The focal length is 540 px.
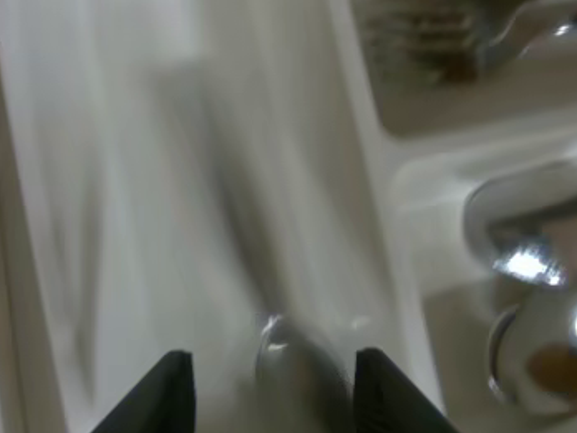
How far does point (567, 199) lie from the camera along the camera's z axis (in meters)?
0.185

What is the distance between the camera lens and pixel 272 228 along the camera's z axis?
0.181 metres

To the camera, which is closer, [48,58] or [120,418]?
[120,418]

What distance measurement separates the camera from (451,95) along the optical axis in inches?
7.37

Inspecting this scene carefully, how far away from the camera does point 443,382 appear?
18.6 cm

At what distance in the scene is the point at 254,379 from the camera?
0.178m

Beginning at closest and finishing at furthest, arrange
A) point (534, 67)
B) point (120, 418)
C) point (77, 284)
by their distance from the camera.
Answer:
1. point (120, 418)
2. point (77, 284)
3. point (534, 67)

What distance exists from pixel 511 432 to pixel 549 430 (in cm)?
1.3

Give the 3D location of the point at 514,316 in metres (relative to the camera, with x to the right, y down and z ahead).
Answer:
(0.073, 0.032, 0.177)

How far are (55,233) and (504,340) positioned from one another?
0.145 m

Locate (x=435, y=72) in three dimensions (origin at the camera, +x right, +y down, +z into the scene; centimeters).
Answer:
(5.1, -5.0, 18.6)

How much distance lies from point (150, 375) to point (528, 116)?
16.2cm

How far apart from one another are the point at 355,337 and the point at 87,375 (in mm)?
87

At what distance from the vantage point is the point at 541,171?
187 mm

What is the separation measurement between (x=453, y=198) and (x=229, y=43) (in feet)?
0.312

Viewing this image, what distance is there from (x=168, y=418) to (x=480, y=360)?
0.463 ft

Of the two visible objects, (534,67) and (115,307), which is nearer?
(115,307)

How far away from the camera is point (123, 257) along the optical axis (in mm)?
174

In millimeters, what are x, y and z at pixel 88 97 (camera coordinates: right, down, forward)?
(-66, -40, 174)

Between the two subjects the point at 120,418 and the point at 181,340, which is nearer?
the point at 120,418

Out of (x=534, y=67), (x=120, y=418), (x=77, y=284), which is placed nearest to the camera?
(x=120, y=418)

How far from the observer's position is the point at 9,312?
0.549 ft

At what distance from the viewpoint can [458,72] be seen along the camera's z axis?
188 mm
